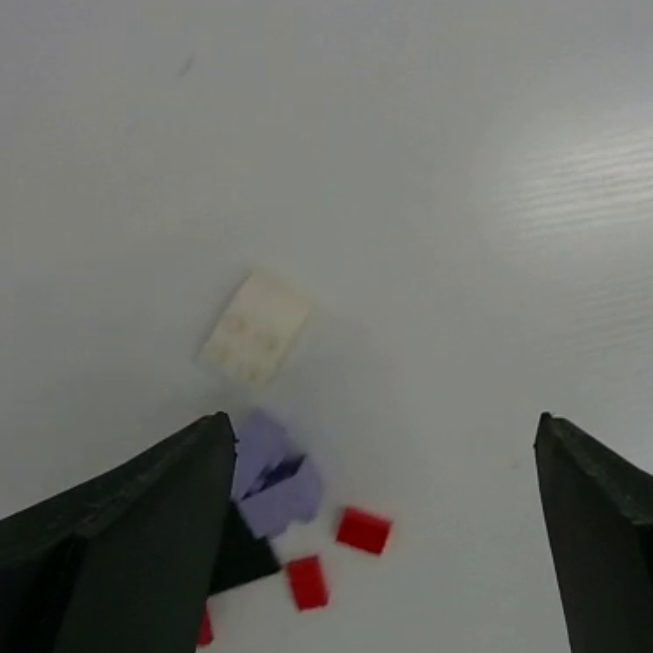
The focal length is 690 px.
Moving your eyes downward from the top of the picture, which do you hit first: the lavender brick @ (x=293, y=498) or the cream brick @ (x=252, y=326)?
the cream brick
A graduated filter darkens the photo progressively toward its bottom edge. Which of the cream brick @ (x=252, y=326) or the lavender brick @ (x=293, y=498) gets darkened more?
the lavender brick
